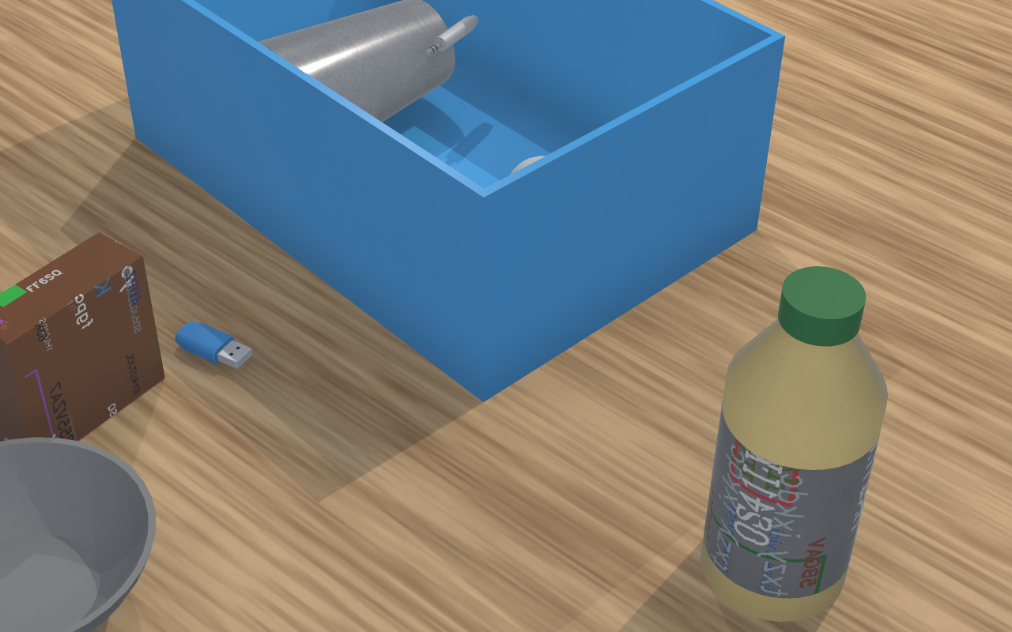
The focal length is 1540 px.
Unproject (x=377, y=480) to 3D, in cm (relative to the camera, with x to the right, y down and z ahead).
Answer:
(-5.8, 7.4, 69.0)

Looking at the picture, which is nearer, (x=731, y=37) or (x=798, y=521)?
(x=798, y=521)

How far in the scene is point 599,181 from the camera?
0.71m

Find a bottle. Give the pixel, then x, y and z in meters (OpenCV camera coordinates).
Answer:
[794, 453], at (0.107, 0.051, 0.570)

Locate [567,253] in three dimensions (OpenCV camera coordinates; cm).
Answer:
(2.9, -2.9, 71.7)

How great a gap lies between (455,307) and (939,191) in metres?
0.31

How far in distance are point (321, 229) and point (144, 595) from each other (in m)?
0.22

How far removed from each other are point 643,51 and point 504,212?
20.5 centimetres

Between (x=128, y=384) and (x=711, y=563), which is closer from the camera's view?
(x=711, y=563)

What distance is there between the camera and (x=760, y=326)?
0.77 meters

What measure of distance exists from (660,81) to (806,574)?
318mm

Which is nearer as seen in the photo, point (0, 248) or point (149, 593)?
point (149, 593)

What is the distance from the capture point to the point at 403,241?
0.72 meters

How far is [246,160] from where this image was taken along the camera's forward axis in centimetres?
80.2

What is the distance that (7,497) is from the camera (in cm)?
65.9

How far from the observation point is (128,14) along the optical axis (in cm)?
82.9

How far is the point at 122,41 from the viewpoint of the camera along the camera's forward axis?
849mm

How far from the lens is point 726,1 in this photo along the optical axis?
1.02 m

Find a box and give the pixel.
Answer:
(77, 342)
